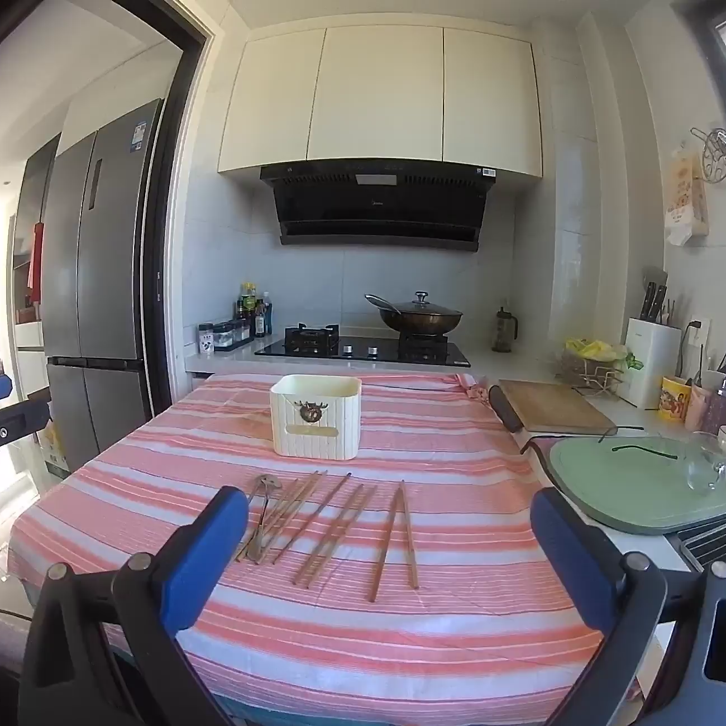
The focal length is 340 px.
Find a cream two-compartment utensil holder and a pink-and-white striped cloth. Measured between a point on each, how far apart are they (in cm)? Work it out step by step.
Cream two-compartment utensil holder: at (314, 409), depth ≈ 58.6 cm
Pink-and-white striped cloth: at (491, 641), depth ≈ 25.9 cm
Offset in the image plane ≈ 31.3 cm
Depth offset = 58.6 − 25.9 = 32.7 cm
Total distance = √(offset in the image plane² + depth offset²) = √(31.3² + 32.7²) = 45.3 cm
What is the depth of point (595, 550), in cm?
7.0
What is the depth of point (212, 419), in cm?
73.5
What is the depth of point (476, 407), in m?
0.903
